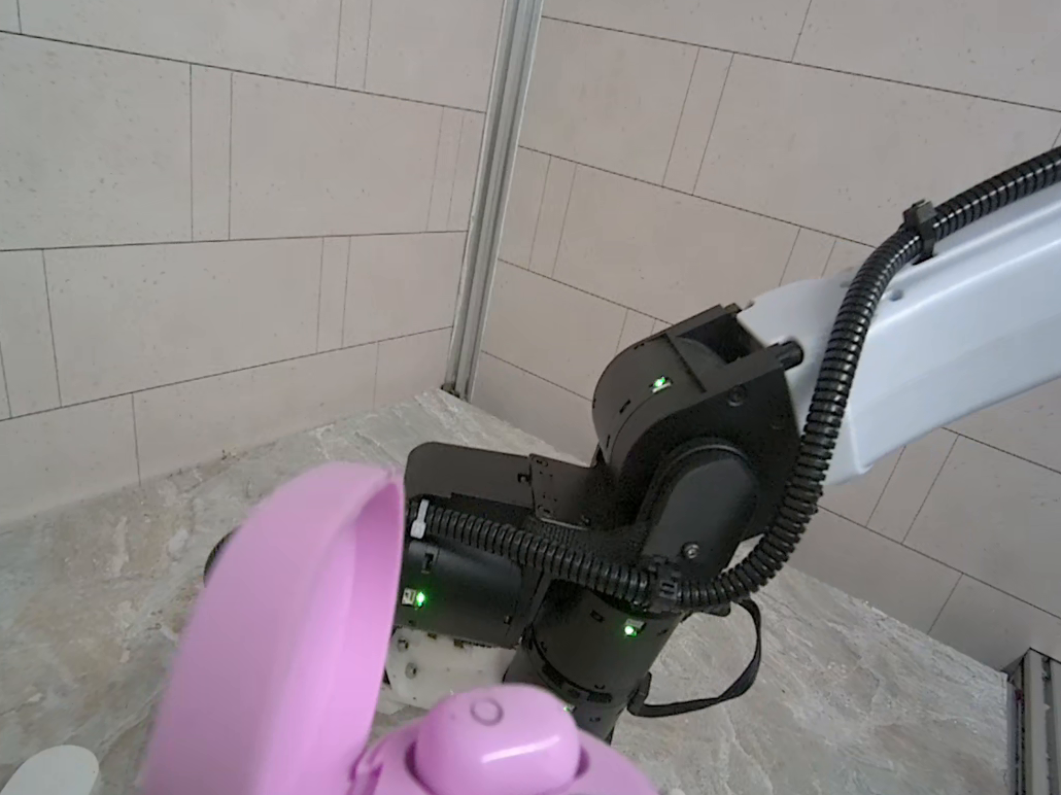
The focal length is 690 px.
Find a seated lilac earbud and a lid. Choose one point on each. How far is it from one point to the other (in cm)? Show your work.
Seated lilac earbud: pixel (465, 763), depth ≈ 8.1 cm
Lid: pixel (272, 682), depth ≈ 6.9 cm
Difference in the image plane ≈ 2.2 cm
Depth difference = 8.1 − 6.9 = 1.2 cm
Total distance = √(difference in the image plane² + depth difference²) = √(2.2² + 1.2²) = 2.5 cm
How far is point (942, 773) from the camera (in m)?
0.520
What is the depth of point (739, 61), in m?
0.693
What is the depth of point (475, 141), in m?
0.846
